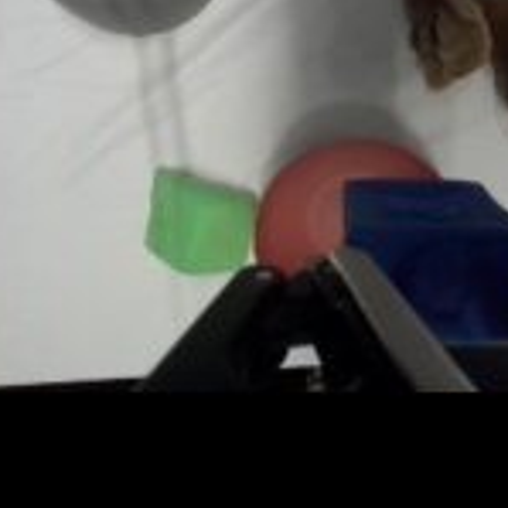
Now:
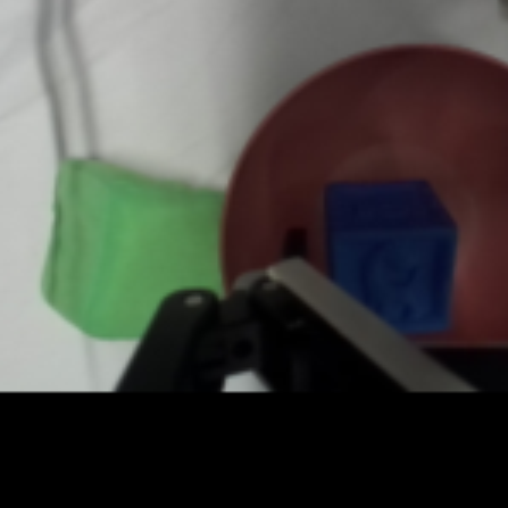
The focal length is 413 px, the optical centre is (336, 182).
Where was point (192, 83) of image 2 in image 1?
[234, 127]
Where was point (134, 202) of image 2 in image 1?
[205, 203]
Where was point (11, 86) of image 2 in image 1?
[126, 123]
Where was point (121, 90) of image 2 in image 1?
[191, 128]
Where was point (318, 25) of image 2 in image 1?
[313, 95]
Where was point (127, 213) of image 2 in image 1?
[202, 209]
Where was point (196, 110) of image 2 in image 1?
[236, 143]
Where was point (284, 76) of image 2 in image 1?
[290, 125]
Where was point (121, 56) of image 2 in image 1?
[191, 108]
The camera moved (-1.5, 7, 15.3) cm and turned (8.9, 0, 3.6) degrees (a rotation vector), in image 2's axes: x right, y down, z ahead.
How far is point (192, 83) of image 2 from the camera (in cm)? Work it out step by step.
In image 1: (234, 127)
Lens distortion: small
Without the rotation = (234, 127) rotated by (-8.9, 0, -3.6) degrees = (234, 198)
Disparity in y = 198 - 83 = 115 px
Pixels from centre = 198 - 182 = 16 px
Depth = (focal length * move down - pixels from centre * move ahead) / disparity = (413 * 7 - 16 * 15.3) / 115 = (2891 - 244.8) / 115 = 2646.2 / 115 = 23.0 cm
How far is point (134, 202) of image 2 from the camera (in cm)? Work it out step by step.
In image 1: (205, 203)
Lens distortion: small
Without the rotation = (205, 203) rotated by (-8.9, 0, -3.6) degrees = (206, 277)
Disparity in y = 277 - 202 = 75 px
Pixels from centre = 277 - 182 = 95 px
Depth = (focal length * move down - pixels from centre * move ahead) / disparity = (413 * 7 - 95 * 15.3) / 75 = (2891 - 1453.5) / 75 = 1437.5 / 75 = 19.2 cm
